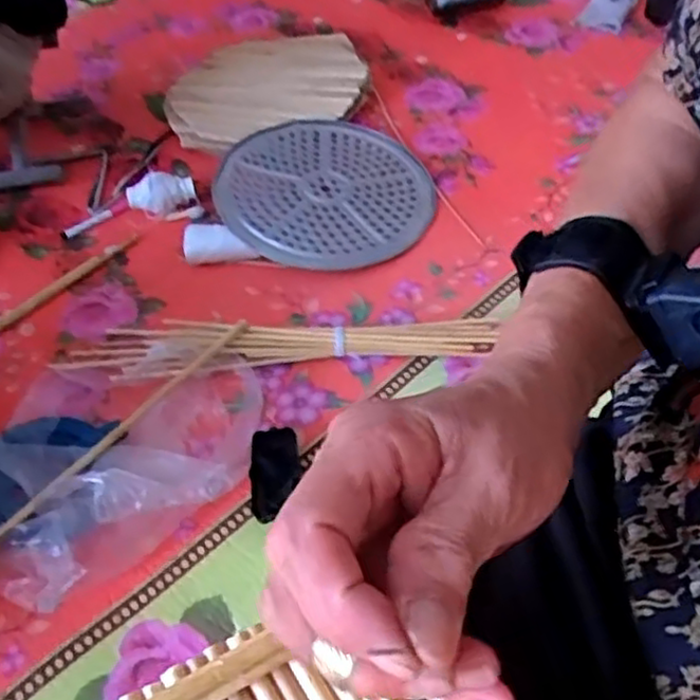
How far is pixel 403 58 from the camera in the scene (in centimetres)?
145.5

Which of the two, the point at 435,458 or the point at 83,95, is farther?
the point at 83,95

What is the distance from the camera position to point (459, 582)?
0.644 ft

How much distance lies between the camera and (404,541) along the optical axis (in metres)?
0.204

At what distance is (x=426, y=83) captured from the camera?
4.557ft

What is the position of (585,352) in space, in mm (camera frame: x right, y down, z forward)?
(90, 1, 284)

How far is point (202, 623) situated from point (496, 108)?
1000mm

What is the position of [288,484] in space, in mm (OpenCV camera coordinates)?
(-65, 143, 786)

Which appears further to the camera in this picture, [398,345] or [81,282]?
[81,282]

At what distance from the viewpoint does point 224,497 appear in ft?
2.575

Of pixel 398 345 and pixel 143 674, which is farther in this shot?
pixel 398 345

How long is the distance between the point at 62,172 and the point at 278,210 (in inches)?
16.35

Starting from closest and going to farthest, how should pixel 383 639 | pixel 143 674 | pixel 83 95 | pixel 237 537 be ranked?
pixel 383 639
pixel 143 674
pixel 237 537
pixel 83 95

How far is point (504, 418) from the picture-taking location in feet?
0.757

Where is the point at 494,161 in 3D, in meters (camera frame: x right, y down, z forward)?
(0.230, -0.301, 1.187)

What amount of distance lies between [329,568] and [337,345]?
706mm

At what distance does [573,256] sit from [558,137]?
1027 mm

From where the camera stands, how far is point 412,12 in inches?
65.13

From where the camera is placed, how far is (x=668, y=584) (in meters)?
0.280

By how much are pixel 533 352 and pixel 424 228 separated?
821mm

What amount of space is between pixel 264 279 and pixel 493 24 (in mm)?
909

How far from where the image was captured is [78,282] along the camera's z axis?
40.69 inches

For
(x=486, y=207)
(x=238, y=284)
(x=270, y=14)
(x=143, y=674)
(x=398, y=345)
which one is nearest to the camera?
(x=143, y=674)
